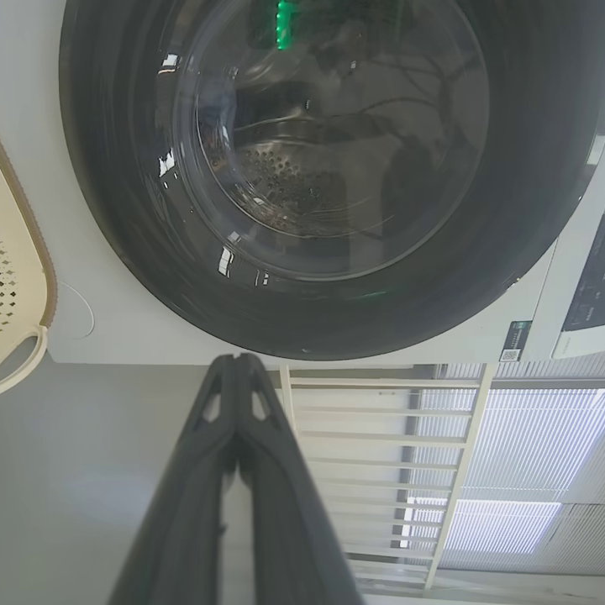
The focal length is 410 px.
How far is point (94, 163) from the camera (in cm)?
39.2
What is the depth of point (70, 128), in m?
0.381
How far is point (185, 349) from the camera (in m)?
0.576
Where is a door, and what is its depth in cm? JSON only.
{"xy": [113, 168], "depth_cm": 39.3}
